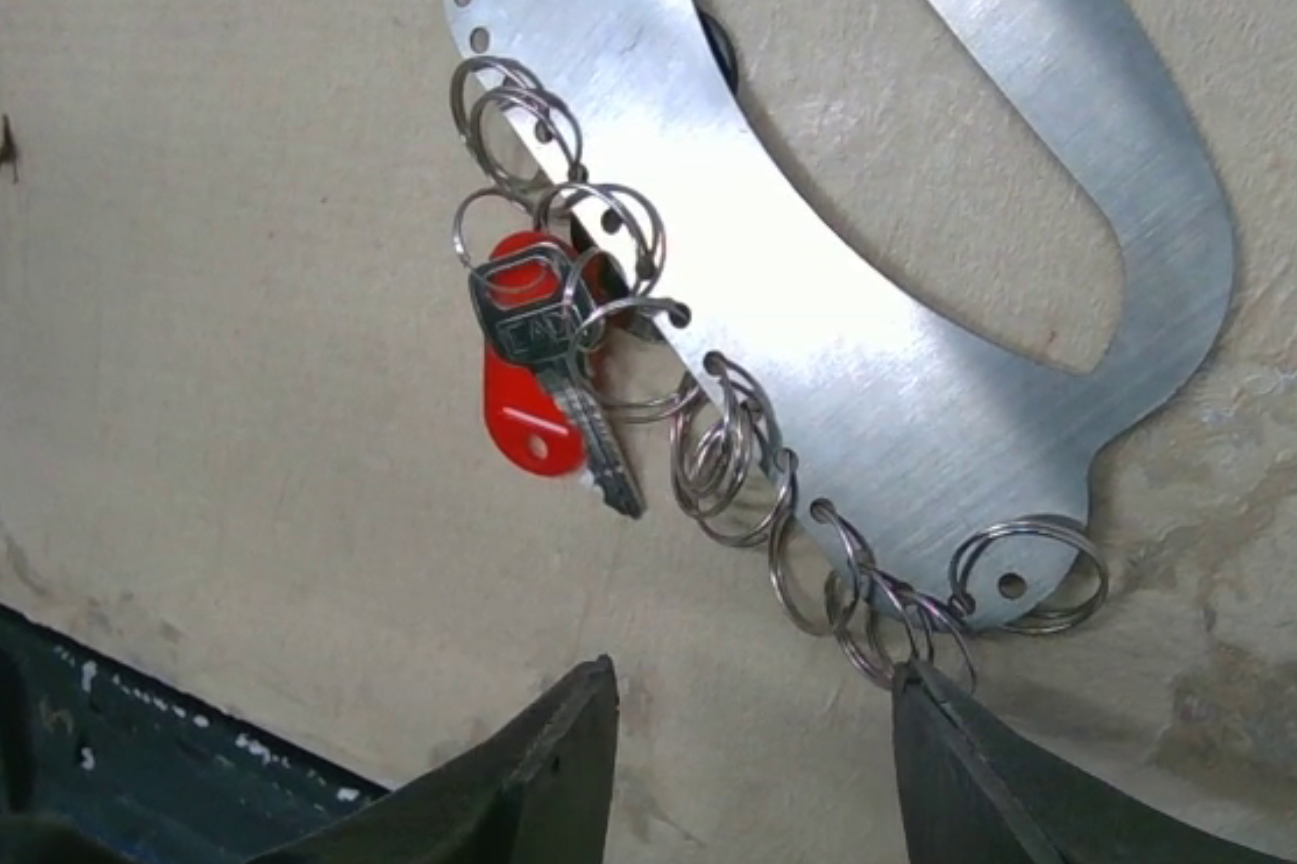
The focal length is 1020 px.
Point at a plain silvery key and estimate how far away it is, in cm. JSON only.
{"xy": [527, 327], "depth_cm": 17.9}
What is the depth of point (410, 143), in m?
0.20
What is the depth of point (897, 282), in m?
0.16
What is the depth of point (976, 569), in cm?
15.9
